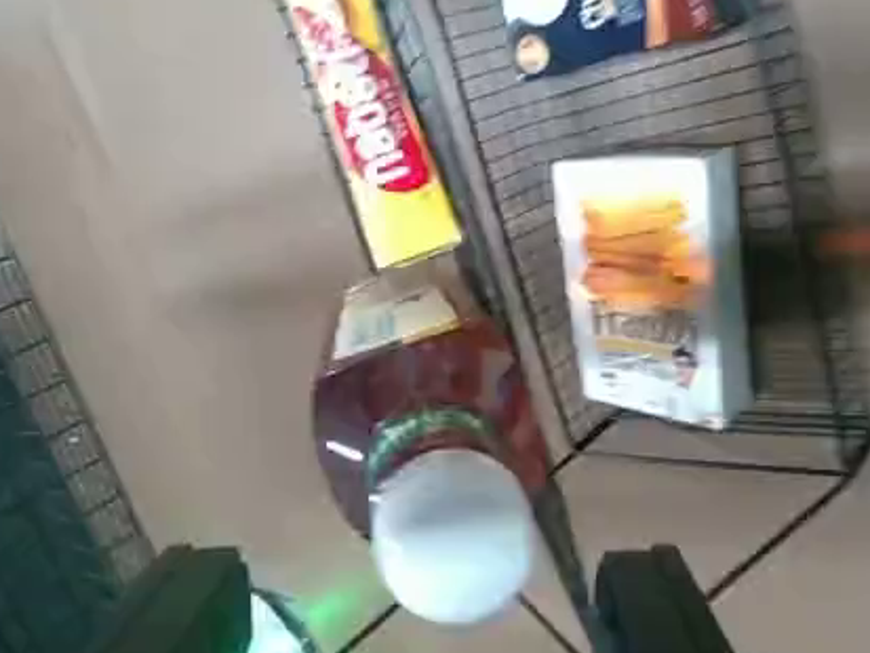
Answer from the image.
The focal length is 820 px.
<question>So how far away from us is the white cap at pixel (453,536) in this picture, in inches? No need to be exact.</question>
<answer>roughly 8in</answer>
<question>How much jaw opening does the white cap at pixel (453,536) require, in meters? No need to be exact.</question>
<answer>roughly 0.04m</answer>
